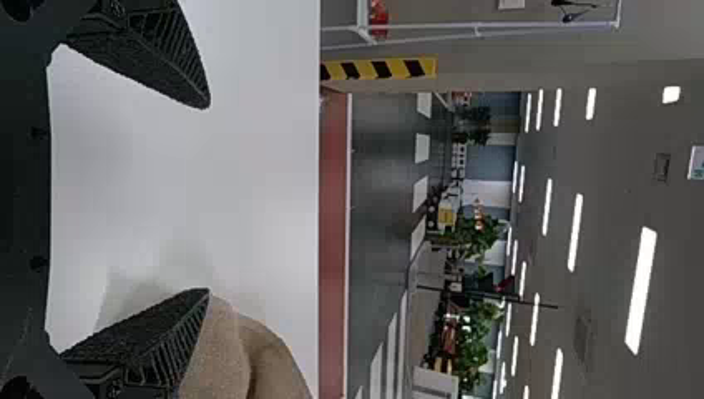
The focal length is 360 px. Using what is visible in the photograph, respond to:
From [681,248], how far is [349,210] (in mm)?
2773

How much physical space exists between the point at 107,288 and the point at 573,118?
7785 mm

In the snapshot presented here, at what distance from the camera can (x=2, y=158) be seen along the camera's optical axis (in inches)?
3.42

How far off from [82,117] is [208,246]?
15.8 cm

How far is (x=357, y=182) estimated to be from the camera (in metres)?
3.44

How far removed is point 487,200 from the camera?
11.68m

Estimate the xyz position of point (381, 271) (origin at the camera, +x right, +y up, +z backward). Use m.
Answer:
(0.368, -0.940, -4.584)

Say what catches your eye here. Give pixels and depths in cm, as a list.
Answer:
- towel (249, 356): 31.8 cm

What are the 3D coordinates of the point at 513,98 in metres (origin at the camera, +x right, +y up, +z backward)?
(5.255, 3.217, -11.631)

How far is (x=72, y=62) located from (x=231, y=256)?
0.22 meters

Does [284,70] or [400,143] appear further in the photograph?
[400,143]

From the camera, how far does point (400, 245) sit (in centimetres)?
579.8

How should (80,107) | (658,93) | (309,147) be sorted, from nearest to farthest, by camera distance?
(80,107) < (309,147) < (658,93)

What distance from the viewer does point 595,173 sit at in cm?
520.7

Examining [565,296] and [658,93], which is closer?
[658,93]

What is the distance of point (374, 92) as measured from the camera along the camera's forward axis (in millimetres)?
2756

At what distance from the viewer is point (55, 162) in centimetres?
21.3

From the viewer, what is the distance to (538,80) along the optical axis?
6.946 ft
